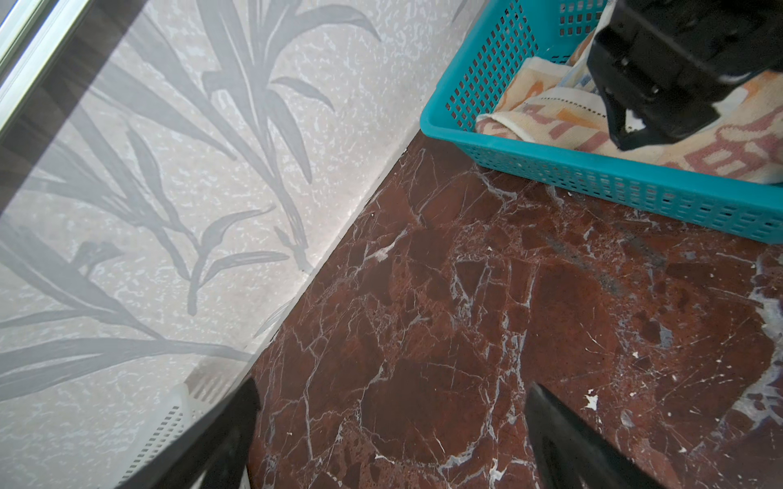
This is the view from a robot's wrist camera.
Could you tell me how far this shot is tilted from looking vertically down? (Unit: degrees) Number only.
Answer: 42
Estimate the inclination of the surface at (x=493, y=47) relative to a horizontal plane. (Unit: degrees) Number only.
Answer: 77
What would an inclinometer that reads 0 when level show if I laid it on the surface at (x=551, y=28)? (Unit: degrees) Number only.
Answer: 74
